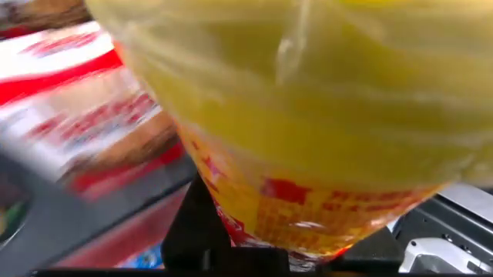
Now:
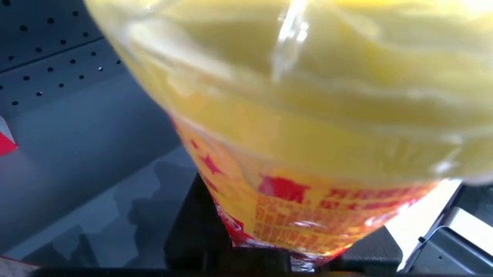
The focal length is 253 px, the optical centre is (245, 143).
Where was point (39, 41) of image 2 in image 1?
out of view
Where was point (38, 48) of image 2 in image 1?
out of view
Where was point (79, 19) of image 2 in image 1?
out of view
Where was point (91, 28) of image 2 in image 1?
out of view
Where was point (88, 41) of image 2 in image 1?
out of view
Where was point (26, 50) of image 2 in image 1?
out of view
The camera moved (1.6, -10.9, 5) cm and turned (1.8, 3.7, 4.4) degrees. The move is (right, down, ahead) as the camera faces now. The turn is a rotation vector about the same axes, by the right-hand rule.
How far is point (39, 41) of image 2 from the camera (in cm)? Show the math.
Match in image 1: out of view, so can't triangulate
Estimated depth ≈ 26.2 cm
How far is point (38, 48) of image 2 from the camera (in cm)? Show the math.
Match in image 1: out of view, so can't triangulate
Estimated depth ≈ 26.5 cm
